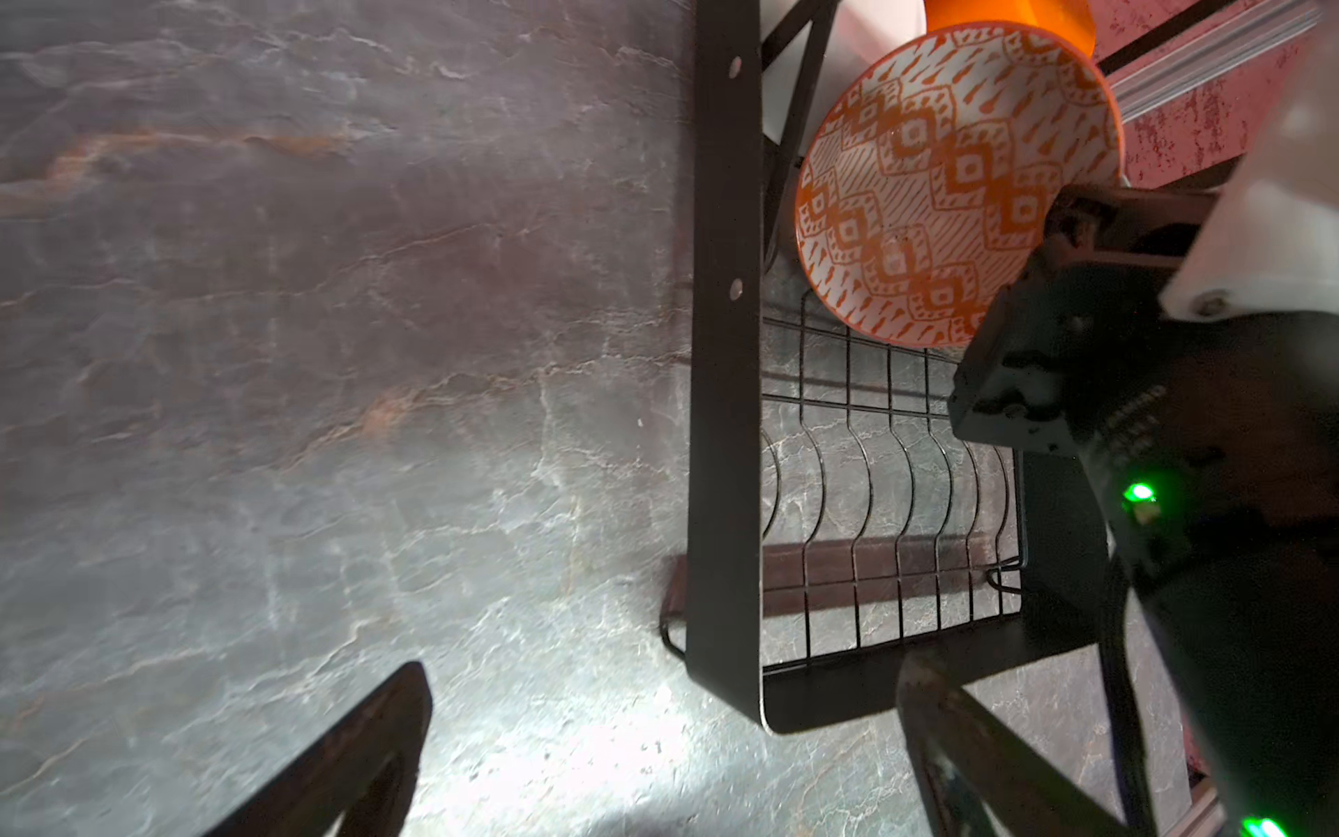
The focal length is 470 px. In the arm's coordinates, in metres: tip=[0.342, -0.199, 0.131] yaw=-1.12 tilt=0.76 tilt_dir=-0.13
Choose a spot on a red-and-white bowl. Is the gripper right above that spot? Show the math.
Red-and-white bowl: pixel (942, 189)
Spot straight below the gripper: (527, 585)
Gap right in the image ≈ 0.174 m
Gap up in the image ≈ 0.173 m
Image right, in the arm's axes = (cos(yaw), sin(yaw)) = (cos(-1.12), sin(-1.12)) = (0.436, -0.900)
Image up, in the arm's axes = (-sin(yaw), cos(yaw)) = (0.900, 0.436)
Move = gap right · image right + gap up · image up = 0.174 · (0.436, -0.900) + 0.173 · (0.900, 0.436) = (0.232, -0.081) m
New position = tip + move = (0.342, -0.199) + (0.232, -0.081) = (0.574, -0.280) m
Length of the move = √(0.232² + (-0.081)²) = 0.246 m
Lined up (within 0.02 m)? 0.246 ≥ 0.02, so no
